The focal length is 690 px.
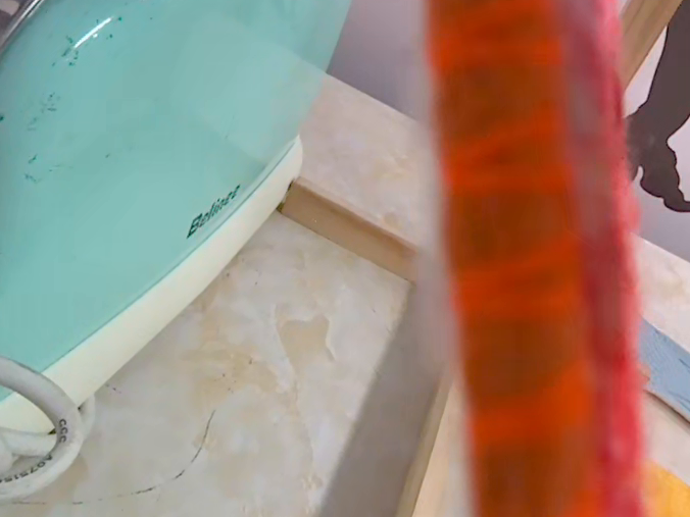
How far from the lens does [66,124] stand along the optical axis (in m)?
0.24

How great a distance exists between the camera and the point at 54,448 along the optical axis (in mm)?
248

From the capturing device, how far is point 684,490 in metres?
0.42

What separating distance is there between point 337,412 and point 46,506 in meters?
0.13

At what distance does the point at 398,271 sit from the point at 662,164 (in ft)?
1.25

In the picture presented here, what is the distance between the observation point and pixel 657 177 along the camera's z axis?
2.299ft

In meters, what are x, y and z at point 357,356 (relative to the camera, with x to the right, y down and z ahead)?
(0.011, 0.052, 0.422)

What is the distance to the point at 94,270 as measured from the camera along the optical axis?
0.973 ft

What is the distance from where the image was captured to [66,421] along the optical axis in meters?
0.25

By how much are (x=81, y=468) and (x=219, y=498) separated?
0.05 meters

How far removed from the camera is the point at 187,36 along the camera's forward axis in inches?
10.73

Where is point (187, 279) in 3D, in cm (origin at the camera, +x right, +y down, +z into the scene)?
(-7.0, 0.8, 37.9)

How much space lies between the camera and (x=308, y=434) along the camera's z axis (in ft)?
1.22

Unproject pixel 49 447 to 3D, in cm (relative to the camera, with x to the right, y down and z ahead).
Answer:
(-8.5, 5.3, 25.9)

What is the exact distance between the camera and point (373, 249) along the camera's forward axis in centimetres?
48.2

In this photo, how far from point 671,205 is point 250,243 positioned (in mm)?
491

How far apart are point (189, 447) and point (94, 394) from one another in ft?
0.14
